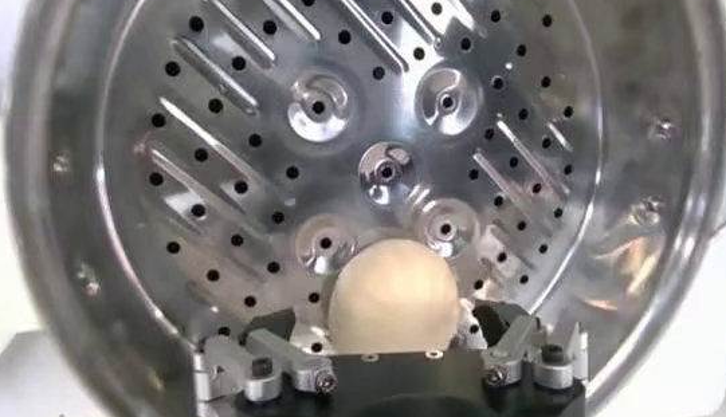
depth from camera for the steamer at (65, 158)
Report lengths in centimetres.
16 centimetres

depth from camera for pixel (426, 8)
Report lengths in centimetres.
23 centimetres

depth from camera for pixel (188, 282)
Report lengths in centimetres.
23 centimetres

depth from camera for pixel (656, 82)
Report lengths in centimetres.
23 centimetres

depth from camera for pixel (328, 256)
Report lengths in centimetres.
25 centimetres

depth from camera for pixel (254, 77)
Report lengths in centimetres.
21 centimetres

